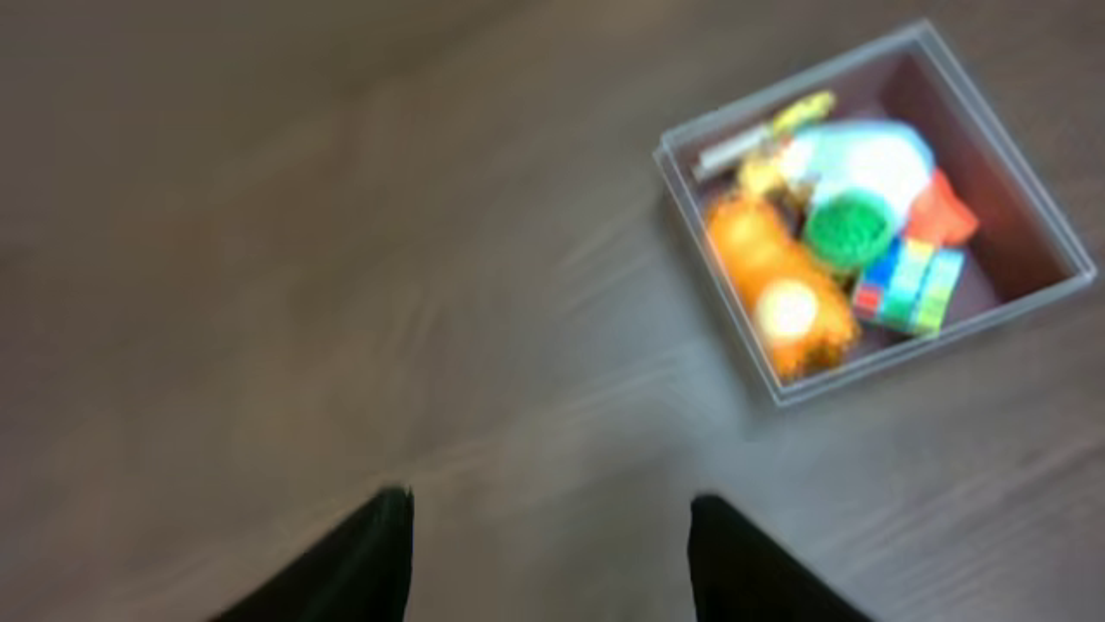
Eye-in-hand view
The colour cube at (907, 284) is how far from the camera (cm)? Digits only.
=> 37.4
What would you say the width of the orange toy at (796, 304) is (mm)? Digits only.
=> 57
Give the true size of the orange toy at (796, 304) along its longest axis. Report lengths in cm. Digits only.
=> 13.6
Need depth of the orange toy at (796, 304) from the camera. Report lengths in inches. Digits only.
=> 14.8
